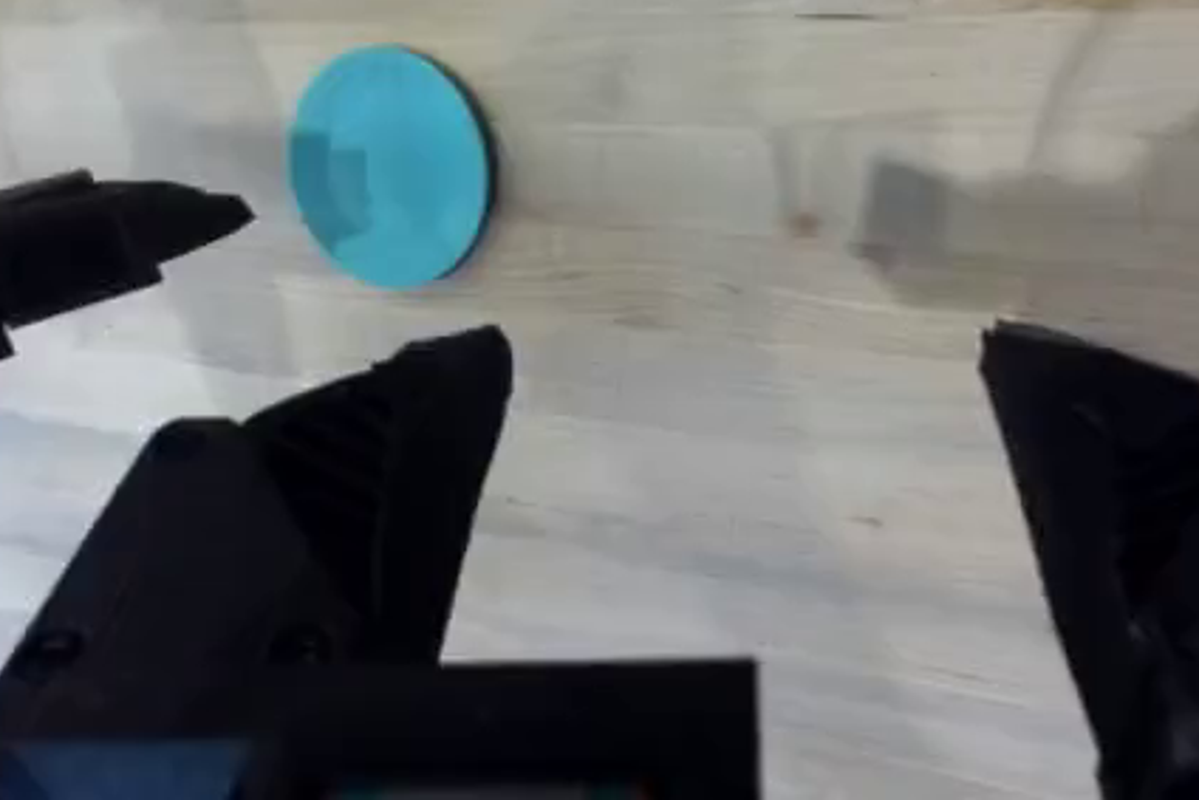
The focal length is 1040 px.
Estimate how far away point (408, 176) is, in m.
0.492
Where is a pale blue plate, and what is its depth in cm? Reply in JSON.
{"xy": [391, 162], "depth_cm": 49.5}
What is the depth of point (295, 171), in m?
0.516
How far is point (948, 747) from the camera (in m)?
0.447
